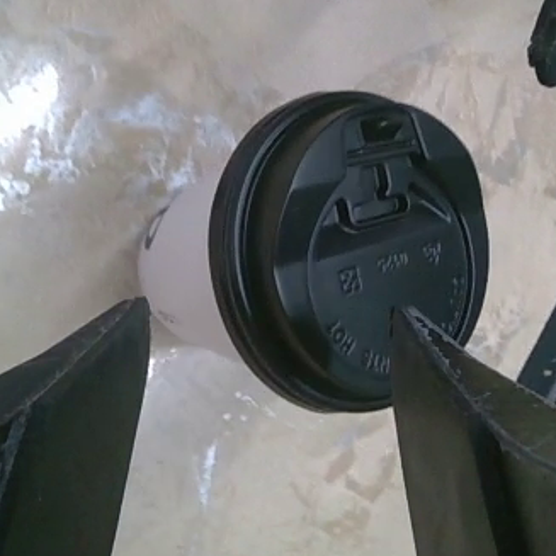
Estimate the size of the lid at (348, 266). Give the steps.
Actual size ≈ 8.5 cm
Edges: (348, 92), (348, 412)
Size in the image = 412 − 92 = 320 px
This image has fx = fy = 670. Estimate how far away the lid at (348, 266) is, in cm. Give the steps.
Depth = focal length × actual size ÷ size in the image = 670 × 8.5 ÷ 320 = 17.8 cm
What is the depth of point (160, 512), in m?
0.257
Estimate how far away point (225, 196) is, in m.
0.164
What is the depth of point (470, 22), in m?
0.384
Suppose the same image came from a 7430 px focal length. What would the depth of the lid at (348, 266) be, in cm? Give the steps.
Depth = focal length × actual size ÷ size in the image = 7430 × 8.5 ÷ 320 = 197.4 cm
